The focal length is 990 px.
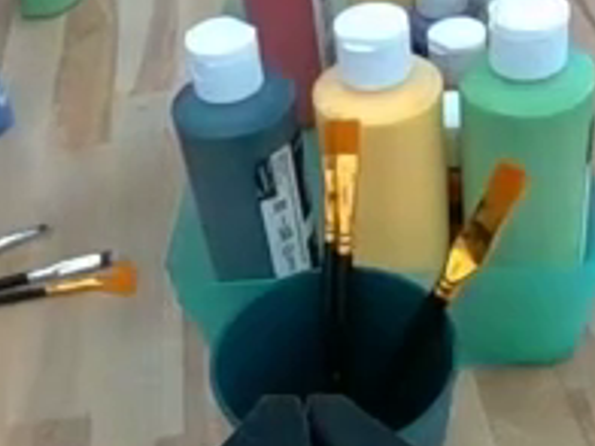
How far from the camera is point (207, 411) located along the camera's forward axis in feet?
1.470

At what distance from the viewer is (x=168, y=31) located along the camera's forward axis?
71.3 centimetres

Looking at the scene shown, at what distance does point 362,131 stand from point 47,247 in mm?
253

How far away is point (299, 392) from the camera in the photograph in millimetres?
361

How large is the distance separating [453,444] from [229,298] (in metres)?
0.113

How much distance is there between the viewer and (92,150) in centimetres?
61.5

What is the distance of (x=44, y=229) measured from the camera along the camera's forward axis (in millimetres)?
564

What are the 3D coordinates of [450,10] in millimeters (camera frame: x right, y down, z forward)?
(77, -108, 516)

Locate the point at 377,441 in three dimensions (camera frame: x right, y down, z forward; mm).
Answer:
(7, 20, 90)

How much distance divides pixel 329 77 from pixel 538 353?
15.8 cm

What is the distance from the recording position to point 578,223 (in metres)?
0.394

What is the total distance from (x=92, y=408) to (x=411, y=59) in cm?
22.1

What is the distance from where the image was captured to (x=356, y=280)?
345 mm

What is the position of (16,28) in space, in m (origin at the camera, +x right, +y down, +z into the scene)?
(-0.217, -0.149, 0.751)

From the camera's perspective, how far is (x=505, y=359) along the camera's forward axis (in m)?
0.440

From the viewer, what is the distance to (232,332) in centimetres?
33.7

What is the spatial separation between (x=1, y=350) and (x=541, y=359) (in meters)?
0.265

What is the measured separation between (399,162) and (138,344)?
0.182 m
